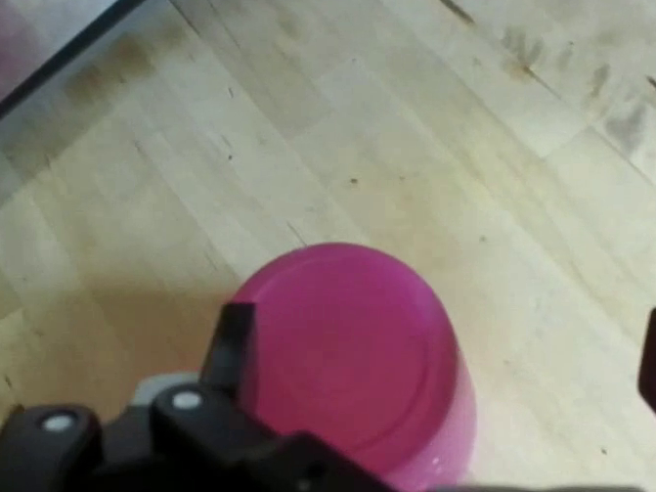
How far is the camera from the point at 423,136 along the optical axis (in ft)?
0.92

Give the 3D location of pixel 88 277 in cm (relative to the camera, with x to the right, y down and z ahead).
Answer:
(-9.1, 1.2, 26.9)

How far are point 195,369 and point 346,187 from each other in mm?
88

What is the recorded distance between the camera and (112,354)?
0.26 m

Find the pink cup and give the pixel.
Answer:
(351, 348)

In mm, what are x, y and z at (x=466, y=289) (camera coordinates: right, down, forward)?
(49, 15, 256)

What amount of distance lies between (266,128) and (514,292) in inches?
4.54

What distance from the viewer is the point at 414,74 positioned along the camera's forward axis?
29.0cm

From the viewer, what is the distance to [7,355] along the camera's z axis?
26.0cm

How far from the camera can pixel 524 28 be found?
29.4cm

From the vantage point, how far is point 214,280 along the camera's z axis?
265mm

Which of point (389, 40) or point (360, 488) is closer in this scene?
point (360, 488)

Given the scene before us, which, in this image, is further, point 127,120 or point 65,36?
point 127,120

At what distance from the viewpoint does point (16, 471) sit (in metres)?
0.10

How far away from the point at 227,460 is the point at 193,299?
172mm

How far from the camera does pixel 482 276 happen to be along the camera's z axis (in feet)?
0.84

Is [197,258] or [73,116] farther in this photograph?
[73,116]

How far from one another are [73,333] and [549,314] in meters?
0.17
